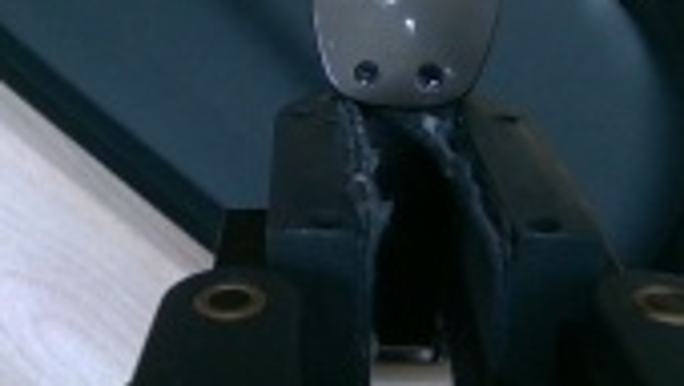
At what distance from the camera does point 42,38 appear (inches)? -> about 10.9 inches
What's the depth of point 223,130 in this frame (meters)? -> about 0.277 meters
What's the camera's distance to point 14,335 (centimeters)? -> about 27.6 centimeters
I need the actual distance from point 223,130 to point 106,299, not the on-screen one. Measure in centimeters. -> about 6.5 centimeters
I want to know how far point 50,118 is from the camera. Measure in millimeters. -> about 274 millimeters
